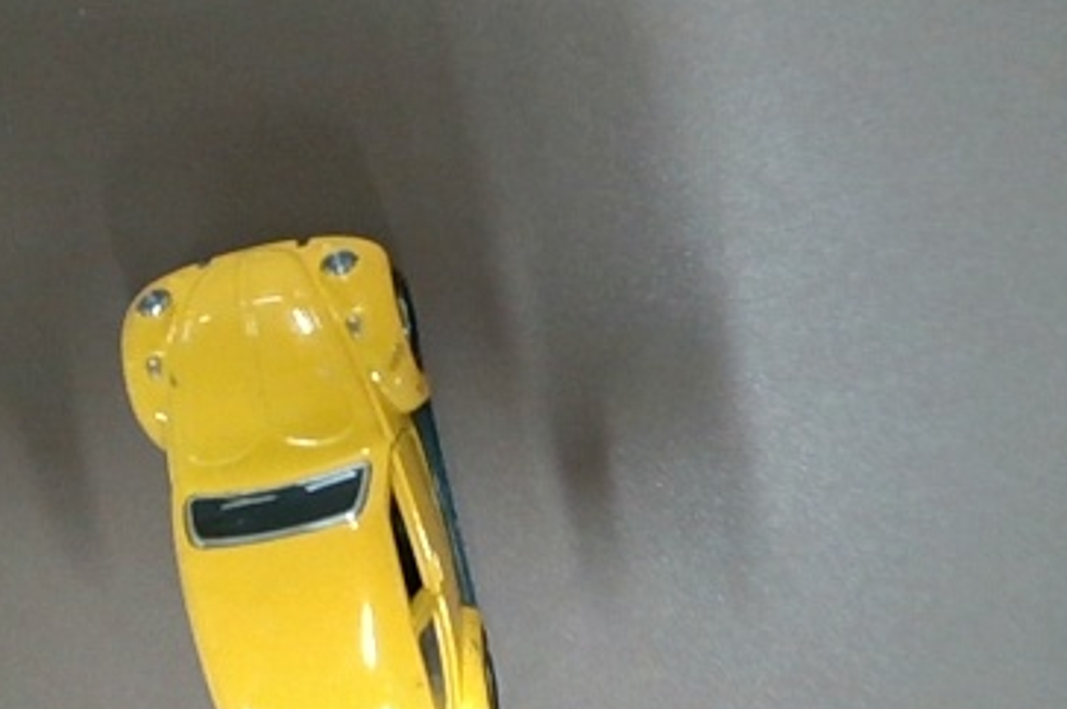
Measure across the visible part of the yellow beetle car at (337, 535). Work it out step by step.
True span ≈ 4.3 cm
Edges: (179, 570), (451, 510)
Apparent span = √((451 - 179)² + (570 - 510)²) = 279 px
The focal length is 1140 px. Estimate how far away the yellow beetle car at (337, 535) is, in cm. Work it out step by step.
Depth = focal length × true span / apparent span = 1140 × 4.3 / 279 = 17.6 cm
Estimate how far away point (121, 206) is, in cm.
19.4
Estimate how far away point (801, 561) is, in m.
0.200
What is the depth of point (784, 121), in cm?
18.5
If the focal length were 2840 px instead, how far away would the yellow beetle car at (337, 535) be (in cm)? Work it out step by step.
Depth = focal length × true span / apparent span = 2840 × 4.3 / 279 = 43.8 cm
